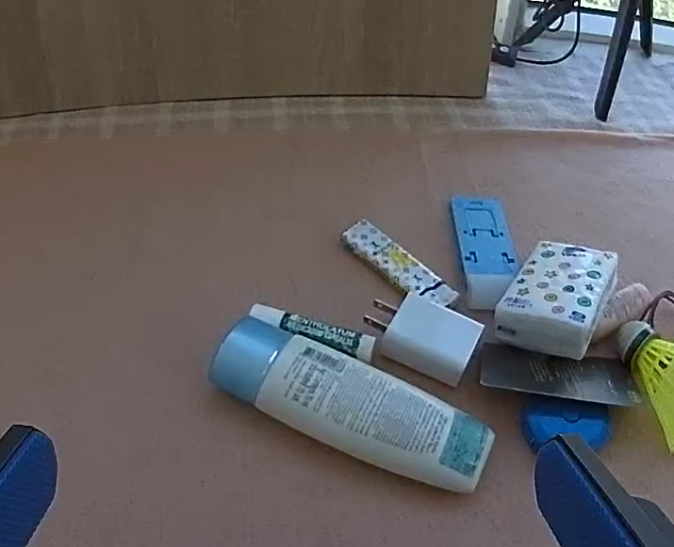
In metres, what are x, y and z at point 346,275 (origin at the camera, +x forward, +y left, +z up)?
(0.356, -0.006, -0.001)

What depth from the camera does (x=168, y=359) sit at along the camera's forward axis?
12.29 inches

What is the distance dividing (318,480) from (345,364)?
0.059m

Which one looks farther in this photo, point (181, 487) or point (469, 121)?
point (469, 121)

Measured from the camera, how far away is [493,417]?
0.977 feet

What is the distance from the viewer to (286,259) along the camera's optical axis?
1.186 feet

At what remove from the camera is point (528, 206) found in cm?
40.2

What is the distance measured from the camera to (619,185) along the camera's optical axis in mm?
423

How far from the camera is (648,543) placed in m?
0.071

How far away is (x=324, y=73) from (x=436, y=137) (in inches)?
4.29

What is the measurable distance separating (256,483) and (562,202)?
29.1cm

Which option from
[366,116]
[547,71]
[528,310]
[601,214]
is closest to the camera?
[528,310]

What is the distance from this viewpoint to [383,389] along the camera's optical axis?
27.8 centimetres

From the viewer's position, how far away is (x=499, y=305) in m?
0.313

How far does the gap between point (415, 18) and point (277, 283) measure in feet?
0.829

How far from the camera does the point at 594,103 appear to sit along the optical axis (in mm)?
502

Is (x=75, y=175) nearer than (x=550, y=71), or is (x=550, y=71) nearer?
(x=75, y=175)

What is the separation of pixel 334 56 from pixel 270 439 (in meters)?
0.315

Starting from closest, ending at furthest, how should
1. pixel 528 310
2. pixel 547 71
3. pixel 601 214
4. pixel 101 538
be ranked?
pixel 101 538 → pixel 528 310 → pixel 601 214 → pixel 547 71

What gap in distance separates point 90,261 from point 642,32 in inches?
23.71

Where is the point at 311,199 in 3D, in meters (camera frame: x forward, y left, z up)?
(0.398, 0.017, 0.051)

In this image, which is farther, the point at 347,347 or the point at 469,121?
the point at 469,121

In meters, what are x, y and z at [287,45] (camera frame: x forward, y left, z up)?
(0.446, 0.039, 0.185)
